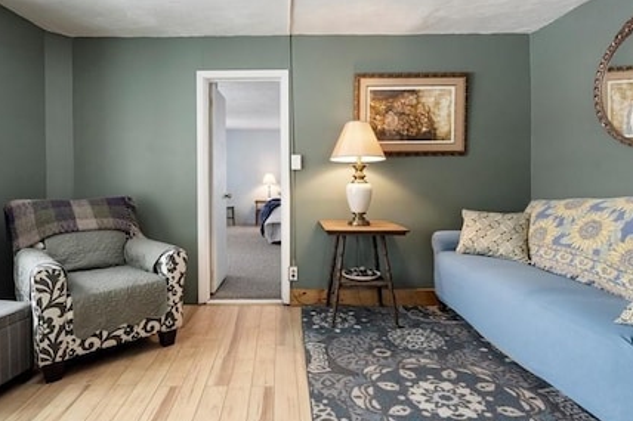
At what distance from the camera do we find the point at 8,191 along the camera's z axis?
8.69ft

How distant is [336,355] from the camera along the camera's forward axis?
8.34 feet

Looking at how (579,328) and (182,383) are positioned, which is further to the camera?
(182,383)

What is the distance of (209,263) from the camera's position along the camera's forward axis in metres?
3.47

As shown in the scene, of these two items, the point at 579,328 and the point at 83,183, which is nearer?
the point at 579,328

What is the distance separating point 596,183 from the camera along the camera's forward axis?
2956 millimetres

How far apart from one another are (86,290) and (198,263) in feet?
3.94

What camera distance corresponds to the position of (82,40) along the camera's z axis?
10.2 ft

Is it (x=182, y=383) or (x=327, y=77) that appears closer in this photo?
(x=182, y=383)

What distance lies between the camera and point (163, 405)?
1952 mm

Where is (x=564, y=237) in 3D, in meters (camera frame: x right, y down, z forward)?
(1.50, 0.15, 2.69)

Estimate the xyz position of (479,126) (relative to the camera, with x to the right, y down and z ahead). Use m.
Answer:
(1.35, -0.72, 3.52)

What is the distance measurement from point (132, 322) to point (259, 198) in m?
6.47

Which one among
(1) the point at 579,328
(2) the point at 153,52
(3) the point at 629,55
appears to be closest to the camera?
(1) the point at 579,328

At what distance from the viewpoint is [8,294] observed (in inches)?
107

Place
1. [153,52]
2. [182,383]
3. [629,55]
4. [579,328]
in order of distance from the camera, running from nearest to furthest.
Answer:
[579,328], [182,383], [629,55], [153,52]

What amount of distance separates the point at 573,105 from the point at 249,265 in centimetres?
351

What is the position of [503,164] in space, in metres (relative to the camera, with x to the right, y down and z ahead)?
(1.55, -0.40, 3.58)

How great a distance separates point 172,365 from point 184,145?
1.74m

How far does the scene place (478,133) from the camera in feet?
11.6

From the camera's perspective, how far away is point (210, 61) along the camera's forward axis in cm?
324

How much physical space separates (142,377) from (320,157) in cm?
207

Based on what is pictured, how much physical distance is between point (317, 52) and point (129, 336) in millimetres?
2541
